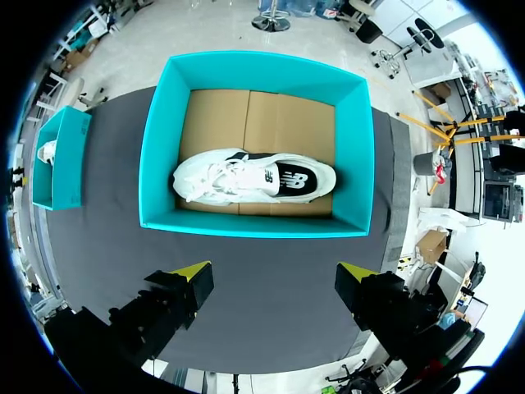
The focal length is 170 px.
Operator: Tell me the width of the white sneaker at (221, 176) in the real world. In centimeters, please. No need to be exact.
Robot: The white sneaker at (221, 176): about 8 cm.
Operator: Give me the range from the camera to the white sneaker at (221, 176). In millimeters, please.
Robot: 265 mm.
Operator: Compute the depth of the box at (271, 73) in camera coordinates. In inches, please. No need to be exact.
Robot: Maybe 10 in.
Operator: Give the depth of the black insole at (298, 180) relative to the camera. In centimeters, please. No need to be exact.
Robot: It's 32 cm away.
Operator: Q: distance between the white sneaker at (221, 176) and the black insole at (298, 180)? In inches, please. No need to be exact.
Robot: They're about 5 in apart.
